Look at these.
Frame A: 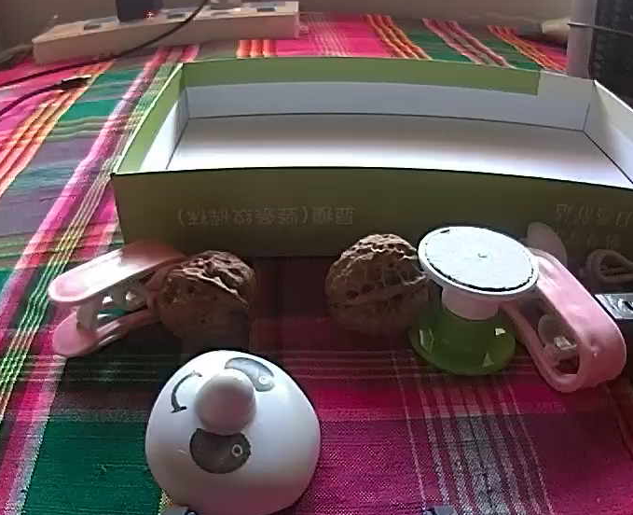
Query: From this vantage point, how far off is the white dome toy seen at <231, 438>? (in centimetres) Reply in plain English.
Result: 11.7 cm.
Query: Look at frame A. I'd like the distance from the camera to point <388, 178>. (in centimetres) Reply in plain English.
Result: About 18.7 cm from the camera.
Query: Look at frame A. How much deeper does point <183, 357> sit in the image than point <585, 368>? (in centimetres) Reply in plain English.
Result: Something like 2.3 cm.
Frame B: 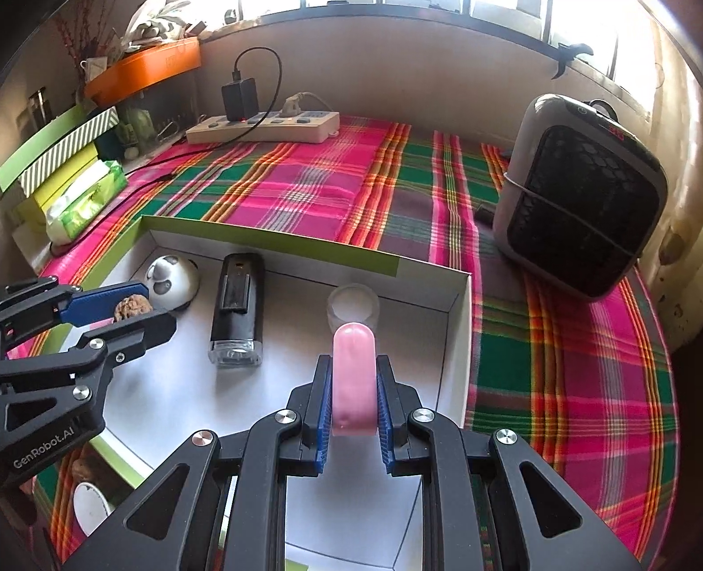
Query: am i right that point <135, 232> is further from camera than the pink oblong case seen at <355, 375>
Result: Yes
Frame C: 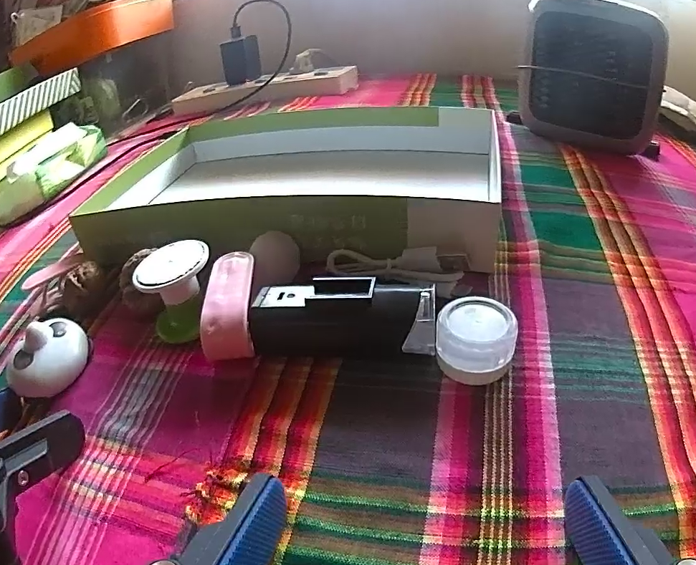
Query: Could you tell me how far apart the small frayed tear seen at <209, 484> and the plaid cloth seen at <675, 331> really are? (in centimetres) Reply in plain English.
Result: Somewhere around 19.0 cm.
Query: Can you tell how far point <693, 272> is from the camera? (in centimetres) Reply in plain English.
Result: Around 18.0 cm.
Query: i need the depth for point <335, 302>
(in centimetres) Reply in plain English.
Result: That's 15.3 cm.
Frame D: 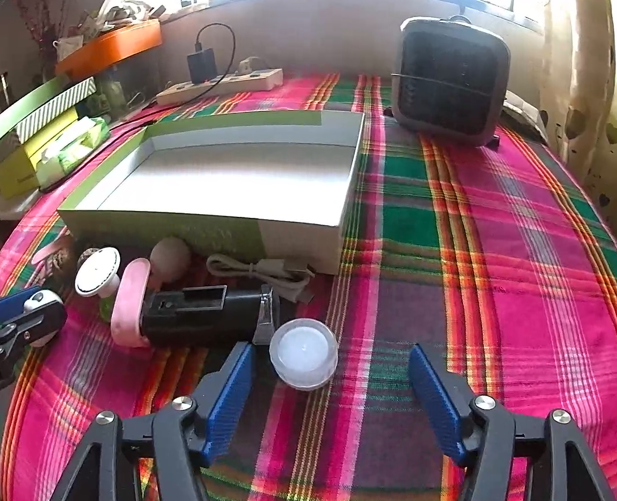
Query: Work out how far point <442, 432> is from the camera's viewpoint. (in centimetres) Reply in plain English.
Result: That's 6.8 cm.
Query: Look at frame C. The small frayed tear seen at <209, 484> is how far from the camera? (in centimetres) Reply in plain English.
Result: About 12.4 cm.
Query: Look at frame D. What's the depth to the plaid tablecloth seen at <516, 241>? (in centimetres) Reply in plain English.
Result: It's 16.1 cm away.
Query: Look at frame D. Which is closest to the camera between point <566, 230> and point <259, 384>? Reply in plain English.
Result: point <259, 384>
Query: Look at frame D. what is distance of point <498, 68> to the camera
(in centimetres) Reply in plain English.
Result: I'd say 17.8 cm.
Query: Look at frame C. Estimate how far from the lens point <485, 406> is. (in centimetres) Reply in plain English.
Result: I'd estimate 13.4 cm.
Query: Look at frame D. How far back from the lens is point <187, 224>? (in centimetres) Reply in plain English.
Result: Maybe 14.8 cm.
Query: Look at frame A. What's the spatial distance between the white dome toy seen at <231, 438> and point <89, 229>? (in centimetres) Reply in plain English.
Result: My estimate is 14.4 cm.
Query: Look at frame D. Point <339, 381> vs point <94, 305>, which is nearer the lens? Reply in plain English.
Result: Point <339, 381> is the nearer one.
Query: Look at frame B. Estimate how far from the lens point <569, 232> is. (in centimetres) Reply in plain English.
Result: Around 13.3 cm.
